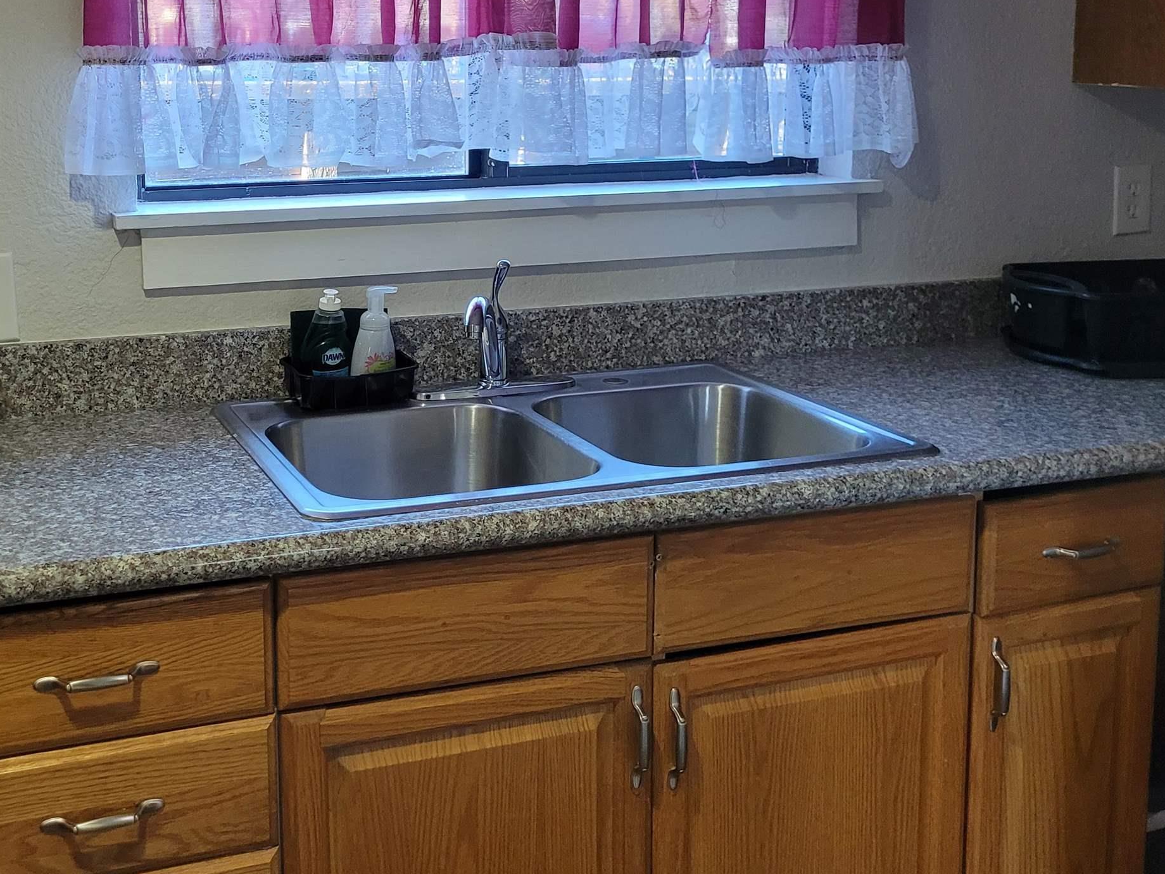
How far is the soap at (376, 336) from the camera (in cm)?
214.6
